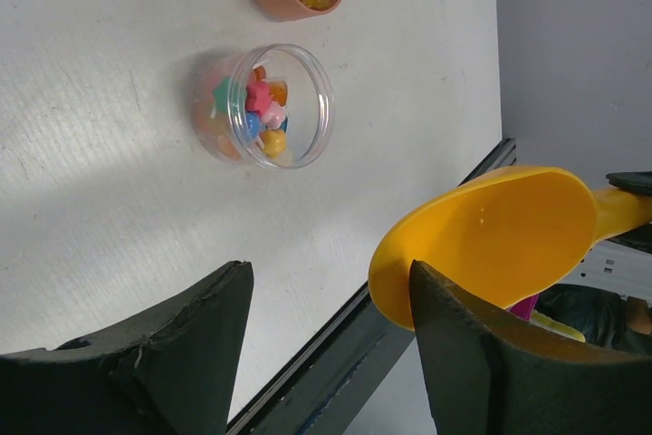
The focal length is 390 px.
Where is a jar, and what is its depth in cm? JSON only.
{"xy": [243, 65], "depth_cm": 24.5}
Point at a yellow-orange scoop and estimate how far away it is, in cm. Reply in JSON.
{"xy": [506, 231], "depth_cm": 17.3}
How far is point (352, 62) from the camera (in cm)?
39.1
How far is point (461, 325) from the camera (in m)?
0.088
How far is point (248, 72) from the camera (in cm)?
24.7
